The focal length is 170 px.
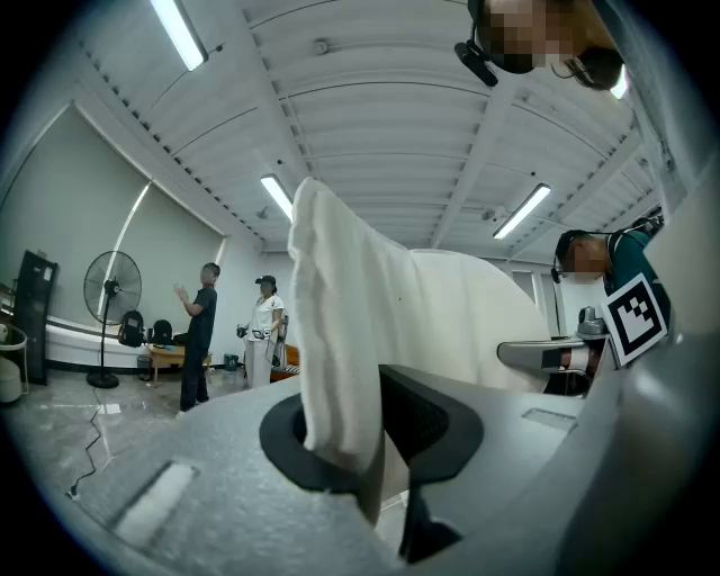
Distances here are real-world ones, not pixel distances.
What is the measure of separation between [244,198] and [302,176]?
137.7 centimetres

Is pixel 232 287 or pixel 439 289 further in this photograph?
pixel 232 287

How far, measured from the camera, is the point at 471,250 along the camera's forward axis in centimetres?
324.6

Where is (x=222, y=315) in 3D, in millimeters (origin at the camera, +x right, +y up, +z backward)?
(-2769, -637, -2733)

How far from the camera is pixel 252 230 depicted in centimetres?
330.4

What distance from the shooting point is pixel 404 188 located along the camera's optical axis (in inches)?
81.46

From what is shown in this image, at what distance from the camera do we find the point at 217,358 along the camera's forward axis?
255.2 cm

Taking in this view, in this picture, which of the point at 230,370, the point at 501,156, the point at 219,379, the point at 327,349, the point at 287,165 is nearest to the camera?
the point at 327,349

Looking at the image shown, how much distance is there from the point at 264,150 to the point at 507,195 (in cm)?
320.3

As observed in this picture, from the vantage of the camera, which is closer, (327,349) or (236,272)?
(327,349)

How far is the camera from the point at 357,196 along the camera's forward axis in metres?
2.297

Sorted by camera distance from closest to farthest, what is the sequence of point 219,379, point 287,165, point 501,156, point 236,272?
point 501,156
point 287,165
point 219,379
point 236,272

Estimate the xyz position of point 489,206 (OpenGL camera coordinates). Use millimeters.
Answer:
(1905, 1159, -2085)

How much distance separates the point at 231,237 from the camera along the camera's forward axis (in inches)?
111.49

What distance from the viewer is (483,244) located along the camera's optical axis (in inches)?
122.74

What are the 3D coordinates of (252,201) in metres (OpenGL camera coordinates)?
(-1.881, 1.379, -2.417)

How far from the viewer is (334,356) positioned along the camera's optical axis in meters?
0.072

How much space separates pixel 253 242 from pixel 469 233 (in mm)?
4593

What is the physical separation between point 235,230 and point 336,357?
3.999 metres

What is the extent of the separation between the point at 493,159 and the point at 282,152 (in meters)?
2.408

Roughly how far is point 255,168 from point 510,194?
3473mm

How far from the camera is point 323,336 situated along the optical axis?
75mm

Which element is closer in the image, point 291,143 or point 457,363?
point 457,363
